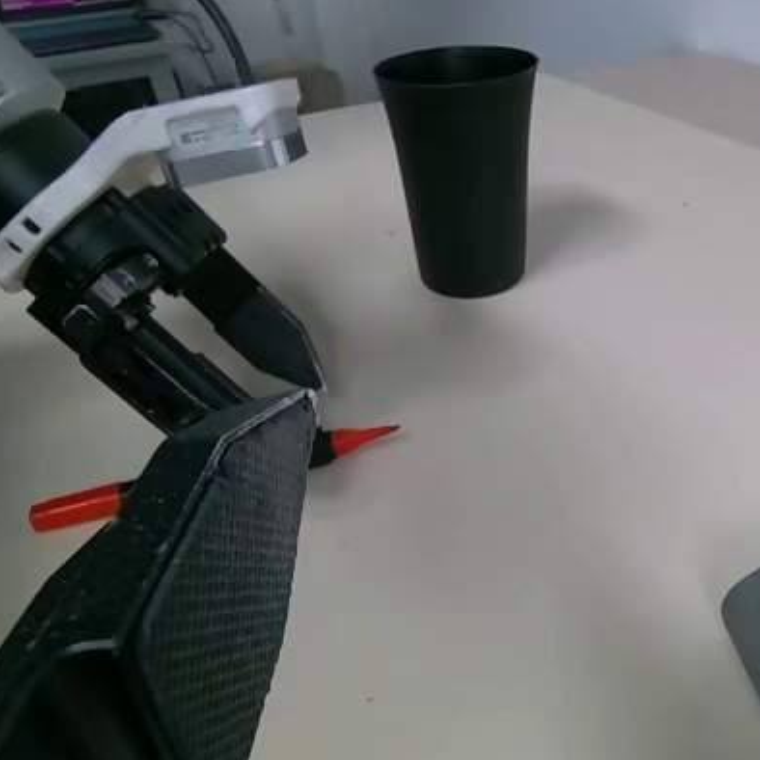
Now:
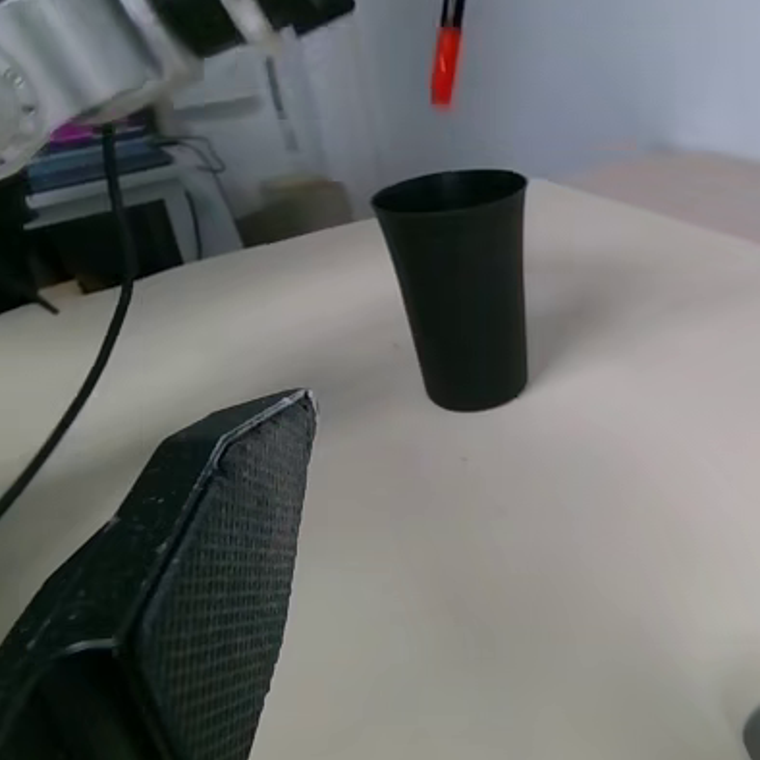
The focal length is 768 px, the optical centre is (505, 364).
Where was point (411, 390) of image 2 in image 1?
[405, 277]
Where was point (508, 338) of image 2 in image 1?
[508, 225]
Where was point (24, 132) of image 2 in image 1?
moved
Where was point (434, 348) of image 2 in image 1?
[433, 230]
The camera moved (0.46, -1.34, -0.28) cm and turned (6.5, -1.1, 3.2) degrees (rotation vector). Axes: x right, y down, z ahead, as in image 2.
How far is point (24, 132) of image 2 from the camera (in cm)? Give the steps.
Same point in image 1: it moved, so can't triangulate
Estimated depth ~ 28.9 cm
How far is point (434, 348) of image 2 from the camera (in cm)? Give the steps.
Same point in image 1: (433, 230)
Lens distortion: small
Without the rotation = (433, 230) rotated by (-6.5, 1.1, -3.2) degrees = (444, 322)
Shift in y = 322 - 348 = -26 px
Pixels from centre = 322 - 364 = -42 px
Depth = (focal length * move down - pixels from centre * move ahead) / shift = (768 * (-1.34) - (-42) * (-0.28)) / (-26) = (-1029.12 - 11.76) / (-26) = -1040.88 / (-26) = 40.0 cm
